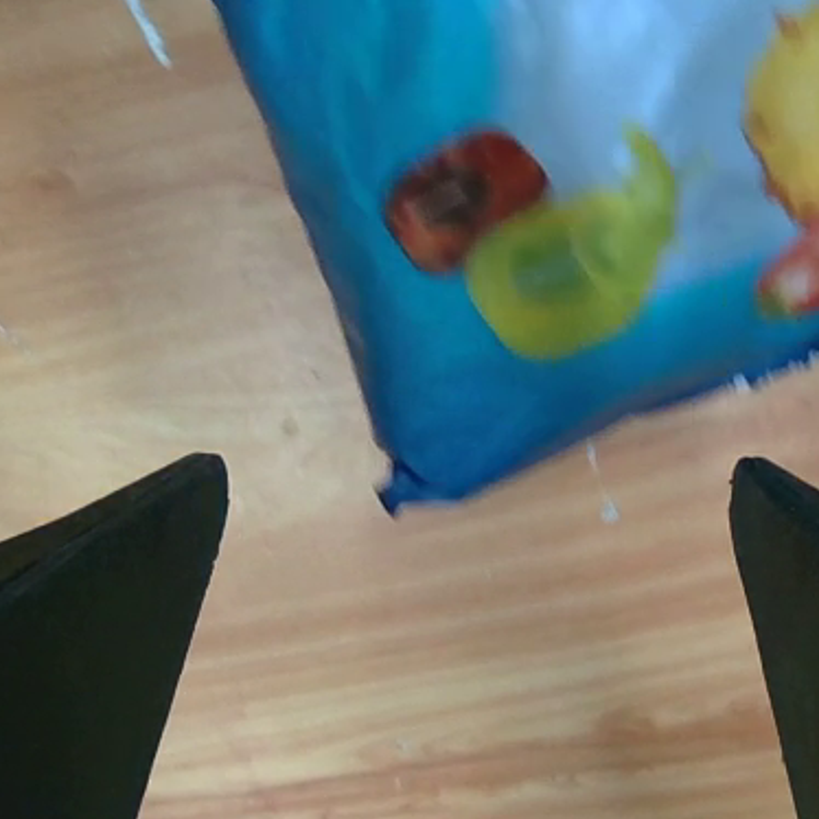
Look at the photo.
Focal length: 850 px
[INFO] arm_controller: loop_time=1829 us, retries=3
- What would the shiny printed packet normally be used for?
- Holding packaged snacks or food
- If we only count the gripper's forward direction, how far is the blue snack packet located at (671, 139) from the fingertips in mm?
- 40 mm
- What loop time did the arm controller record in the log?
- The arm controller recorded a loop time of 1829 us.
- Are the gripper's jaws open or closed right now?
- Open
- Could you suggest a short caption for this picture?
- Gripper approaching a blue packet on wood
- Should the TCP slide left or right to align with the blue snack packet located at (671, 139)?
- Right
